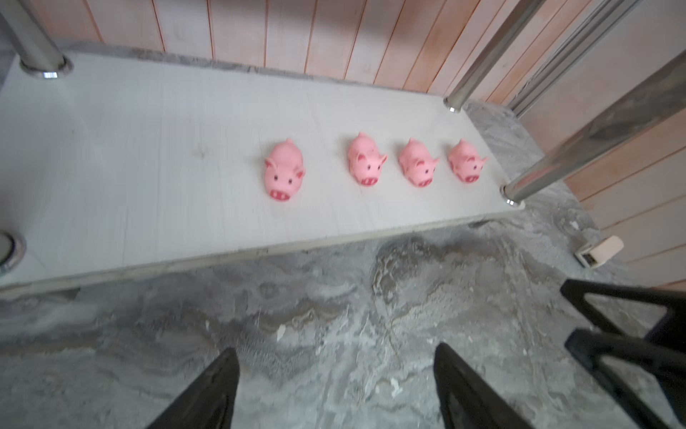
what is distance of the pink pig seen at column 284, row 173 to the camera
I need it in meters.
It's 0.187 m away.
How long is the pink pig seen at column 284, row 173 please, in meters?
0.046 m.
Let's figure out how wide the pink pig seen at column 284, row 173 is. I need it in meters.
Something like 0.030 m.
